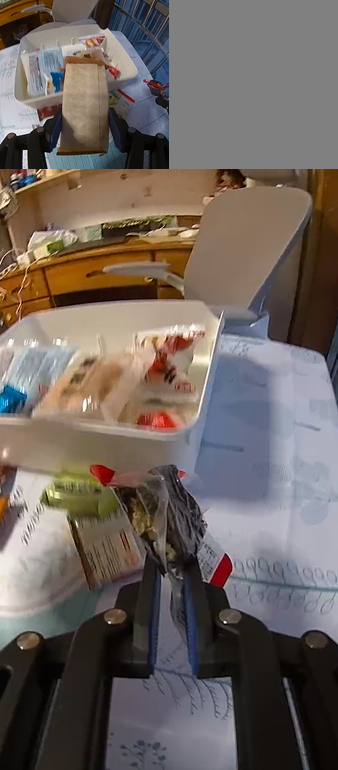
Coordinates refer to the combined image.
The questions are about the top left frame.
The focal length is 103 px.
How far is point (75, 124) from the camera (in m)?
0.10
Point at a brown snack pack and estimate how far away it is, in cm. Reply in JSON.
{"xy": [85, 109], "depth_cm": 11.1}
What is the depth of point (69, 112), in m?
0.11
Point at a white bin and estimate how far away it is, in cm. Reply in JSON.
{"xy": [126, 64], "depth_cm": 29.1}
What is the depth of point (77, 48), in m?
0.40
